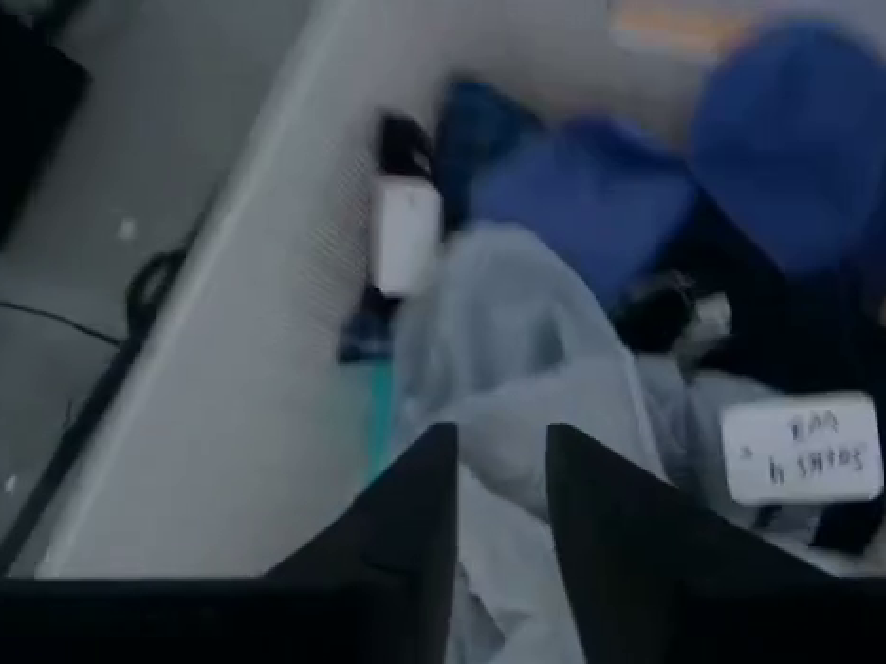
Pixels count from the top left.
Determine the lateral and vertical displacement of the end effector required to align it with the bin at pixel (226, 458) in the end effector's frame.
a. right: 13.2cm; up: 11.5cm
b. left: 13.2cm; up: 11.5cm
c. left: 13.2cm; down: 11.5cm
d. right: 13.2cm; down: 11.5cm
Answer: c
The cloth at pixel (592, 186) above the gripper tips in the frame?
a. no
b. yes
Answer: b
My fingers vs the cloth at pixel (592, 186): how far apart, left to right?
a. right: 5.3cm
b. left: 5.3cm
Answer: a
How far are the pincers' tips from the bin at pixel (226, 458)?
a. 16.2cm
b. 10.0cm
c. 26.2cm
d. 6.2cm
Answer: c
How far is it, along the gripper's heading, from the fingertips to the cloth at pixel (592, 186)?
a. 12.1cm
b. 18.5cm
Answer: b
